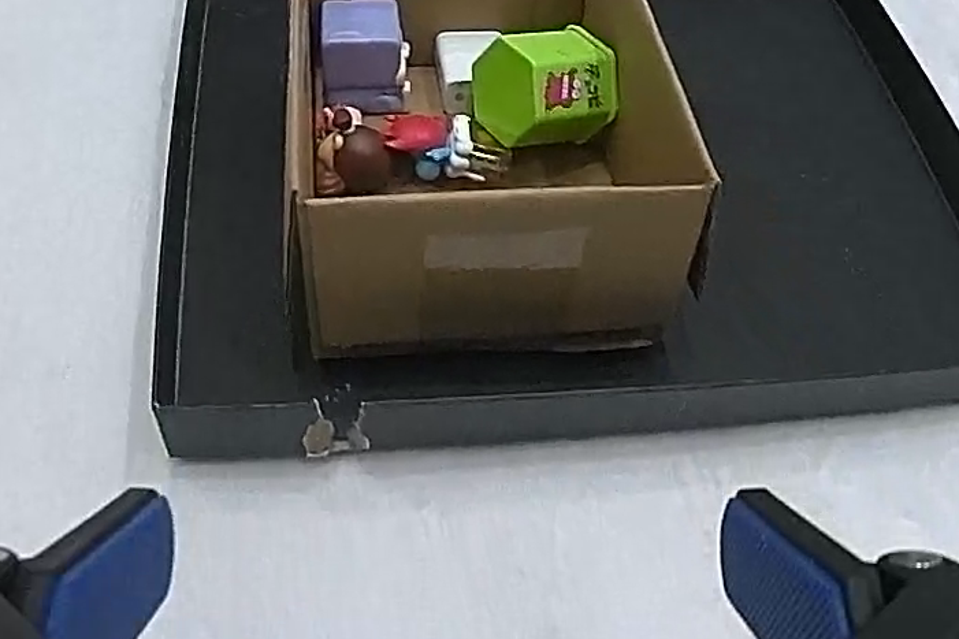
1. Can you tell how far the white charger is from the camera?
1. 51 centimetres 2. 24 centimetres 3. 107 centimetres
1. 51 centimetres
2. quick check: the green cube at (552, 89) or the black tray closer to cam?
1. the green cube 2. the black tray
1. the green cube
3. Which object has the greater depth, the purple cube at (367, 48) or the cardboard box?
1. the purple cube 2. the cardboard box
1. the purple cube
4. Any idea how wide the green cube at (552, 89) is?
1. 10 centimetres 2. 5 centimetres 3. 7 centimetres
3. 7 centimetres
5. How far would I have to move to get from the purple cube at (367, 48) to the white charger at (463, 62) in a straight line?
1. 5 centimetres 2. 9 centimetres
1. 5 centimetres
